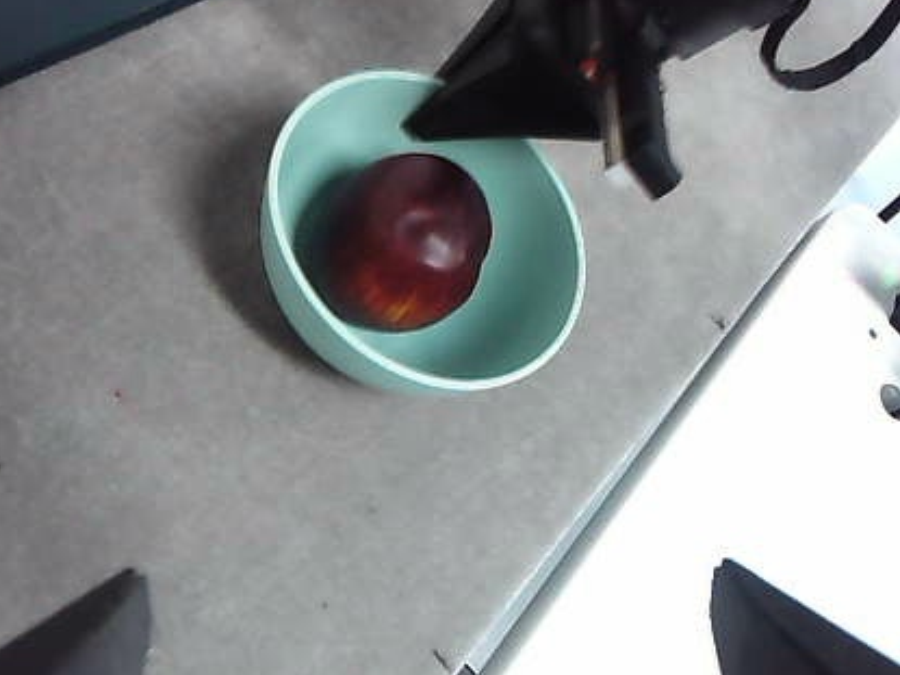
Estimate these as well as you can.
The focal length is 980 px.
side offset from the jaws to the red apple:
Left by 0.4 inches
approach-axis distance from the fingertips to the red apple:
8.6 inches
